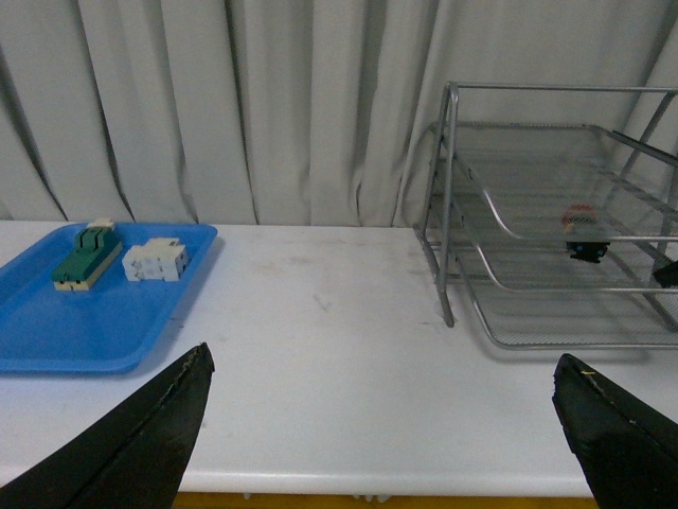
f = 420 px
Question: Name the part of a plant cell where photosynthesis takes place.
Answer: The chloroplast

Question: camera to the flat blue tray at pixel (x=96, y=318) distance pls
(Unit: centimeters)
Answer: 52.3 centimetres.

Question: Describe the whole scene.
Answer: A white table stands in front of a pale curtain. On the left, a blue tray holds a green-and-beige block and a white block, and on the right is a metal rack with mesh shelves holding a few dark items. Two black gripper fingers reach in from the bottom corners.

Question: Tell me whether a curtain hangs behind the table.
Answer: Yes, it does.

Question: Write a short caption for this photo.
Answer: A robot gripper faces a white table with a blue tray and a wire rack.

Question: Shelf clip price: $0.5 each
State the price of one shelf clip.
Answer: $0.5

